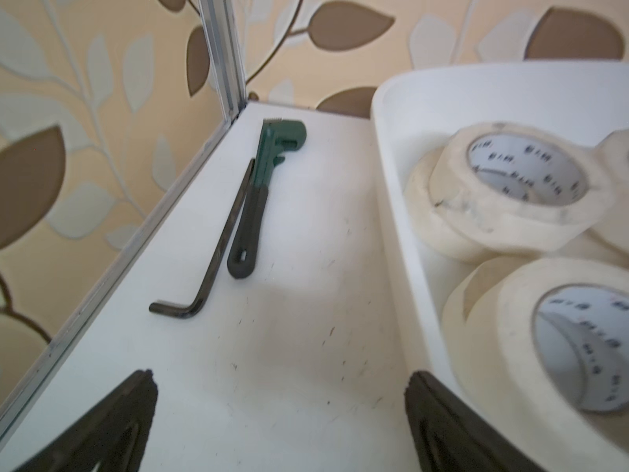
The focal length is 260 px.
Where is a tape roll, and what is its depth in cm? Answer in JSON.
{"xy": [520, 189], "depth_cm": 24.9}
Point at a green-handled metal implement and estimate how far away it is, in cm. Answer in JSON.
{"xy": [284, 133], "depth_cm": 33.8}
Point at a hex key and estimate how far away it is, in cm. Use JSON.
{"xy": [161, 307], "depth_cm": 23.1}
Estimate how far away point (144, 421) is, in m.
0.089
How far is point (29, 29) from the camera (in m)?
0.199
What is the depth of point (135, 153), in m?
0.312
